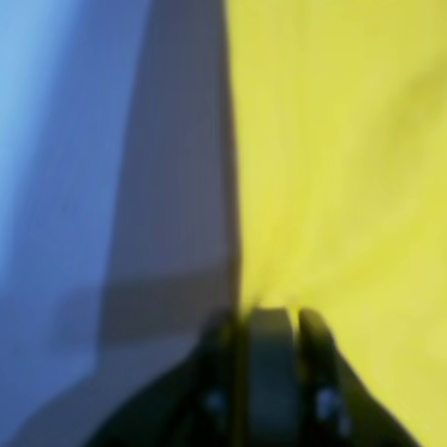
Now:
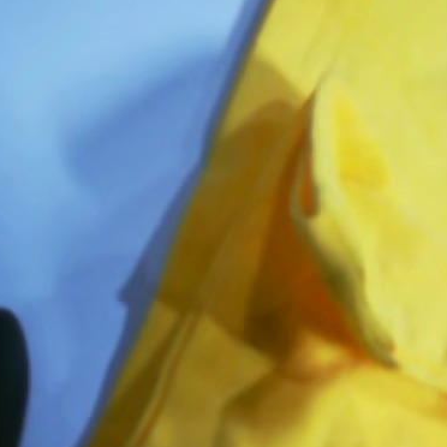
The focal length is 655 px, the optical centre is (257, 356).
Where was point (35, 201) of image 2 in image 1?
out of view
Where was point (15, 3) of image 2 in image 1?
out of view
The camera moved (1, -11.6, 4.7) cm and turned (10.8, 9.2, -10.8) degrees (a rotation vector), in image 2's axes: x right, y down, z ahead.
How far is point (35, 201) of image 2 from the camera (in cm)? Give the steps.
In image 1: out of view, so can't triangulate
Depth by eye ≈ 13.0 cm
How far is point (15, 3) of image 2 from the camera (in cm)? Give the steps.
In image 1: out of view, so can't triangulate
Depth by eye ≈ 13.3 cm
